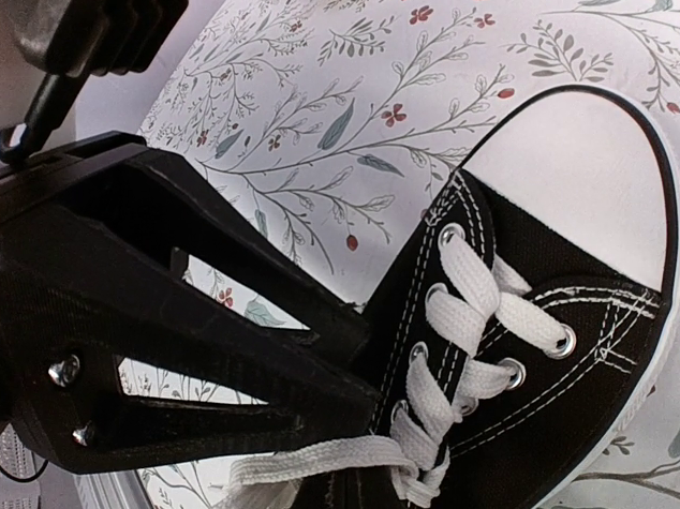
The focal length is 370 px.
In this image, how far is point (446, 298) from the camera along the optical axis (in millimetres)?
88

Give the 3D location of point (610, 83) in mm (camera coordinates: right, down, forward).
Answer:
(113, -71, 111)

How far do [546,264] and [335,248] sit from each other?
10.5 cm

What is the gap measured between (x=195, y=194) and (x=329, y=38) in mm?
203

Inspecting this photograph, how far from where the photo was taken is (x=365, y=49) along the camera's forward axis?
8.06 inches

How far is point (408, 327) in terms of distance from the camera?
104mm

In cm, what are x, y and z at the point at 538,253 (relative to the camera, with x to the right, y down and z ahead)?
(5.1, 0.0, 8.4)

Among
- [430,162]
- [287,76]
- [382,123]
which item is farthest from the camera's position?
[287,76]

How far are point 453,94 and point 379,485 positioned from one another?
161 millimetres

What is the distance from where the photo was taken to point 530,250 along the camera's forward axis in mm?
85

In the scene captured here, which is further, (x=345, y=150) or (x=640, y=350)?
(x=345, y=150)

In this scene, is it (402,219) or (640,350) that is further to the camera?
(402,219)

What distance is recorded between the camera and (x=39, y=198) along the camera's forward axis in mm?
53

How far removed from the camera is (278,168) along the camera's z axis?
216 millimetres

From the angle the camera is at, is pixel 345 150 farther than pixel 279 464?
Yes

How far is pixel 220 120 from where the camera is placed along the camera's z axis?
28.7cm

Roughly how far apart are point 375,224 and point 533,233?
0.08 metres

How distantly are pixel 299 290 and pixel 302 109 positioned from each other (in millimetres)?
165

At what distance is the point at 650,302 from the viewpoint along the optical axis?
2.64 inches

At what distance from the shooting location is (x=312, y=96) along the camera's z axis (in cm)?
21.9

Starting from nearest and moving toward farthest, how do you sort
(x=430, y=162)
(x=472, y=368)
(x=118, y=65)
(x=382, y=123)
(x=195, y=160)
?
(x=118, y=65)
(x=472, y=368)
(x=430, y=162)
(x=382, y=123)
(x=195, y=160)

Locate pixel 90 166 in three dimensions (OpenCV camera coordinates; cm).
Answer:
(-6.0, -2.1, 7.2)
